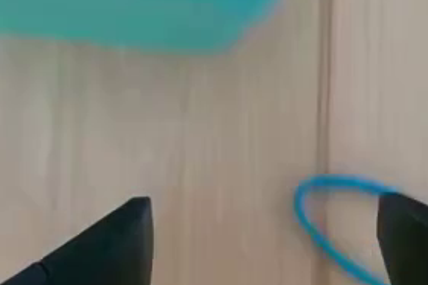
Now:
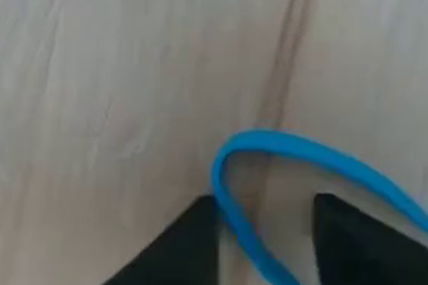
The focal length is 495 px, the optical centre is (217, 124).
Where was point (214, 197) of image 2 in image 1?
[297, 221]
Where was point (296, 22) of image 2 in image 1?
[328, 111]
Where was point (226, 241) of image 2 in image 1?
[317, 250]
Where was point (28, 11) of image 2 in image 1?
[178, 133]
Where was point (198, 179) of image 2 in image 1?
[293, 212]
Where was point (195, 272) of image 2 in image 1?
on the gripper
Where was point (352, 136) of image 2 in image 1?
[376, 169]
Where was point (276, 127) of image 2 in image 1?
[331, 172]
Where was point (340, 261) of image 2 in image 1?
on the gripper
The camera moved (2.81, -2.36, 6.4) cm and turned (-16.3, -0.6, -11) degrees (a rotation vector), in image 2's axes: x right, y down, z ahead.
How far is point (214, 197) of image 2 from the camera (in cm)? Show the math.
Match in image 1: (297, 221)
Lens distortion: small
Without the rotation = (297, 221) rotated by (16.3, 0.6, 11) degrees = (295, 93)
Parallax in y = 93 - 197 = -104 px
Pixels from centre = 93 - 124 = -31 px
Depth = (focal length * move down - pixels from centre * move ahead) / parallax = (495 * (-2.36) - (-31) * 6.4) / (-104) = (-1168.2 - (-198.4)) / (-104) = -969.8 / (-104) = 9.3 cm
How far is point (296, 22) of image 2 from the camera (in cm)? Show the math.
Match in image 1: (328, 111)
Lens distortion: small
Without the rotation = (328, 111) rotated by (16.3, 0.6, 11) degrees = (353, -11)
Parallax in x = 353 - 296 = 57 px
Pixels from centre = 353 - 217 = 136 px
Depth = (focal length * move right - pixels from centre * move ahead) / parallax = (495 * 2.81 - 136 * 6.4) / 57 = (1390.95 - 870.4) / 57 = 520.55 / 57 = 9.1 cm
